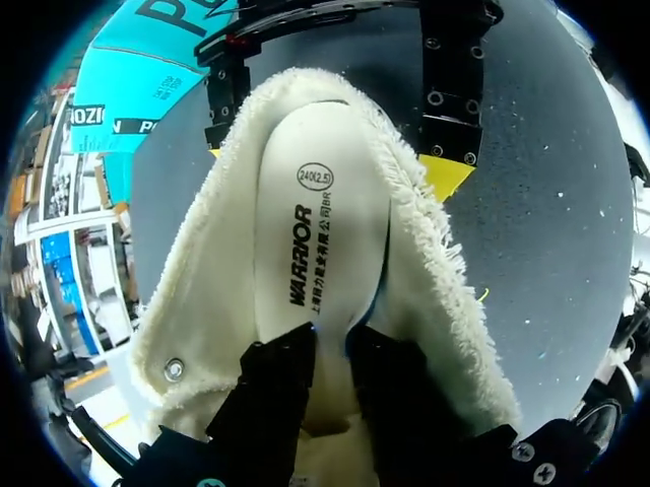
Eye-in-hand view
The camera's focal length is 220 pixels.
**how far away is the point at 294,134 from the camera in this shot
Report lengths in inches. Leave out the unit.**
3.3

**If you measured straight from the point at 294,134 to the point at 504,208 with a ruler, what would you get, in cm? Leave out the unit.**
10.4

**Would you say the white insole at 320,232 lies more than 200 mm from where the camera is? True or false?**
false

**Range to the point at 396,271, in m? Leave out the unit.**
0.084

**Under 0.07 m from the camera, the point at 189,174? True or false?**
false

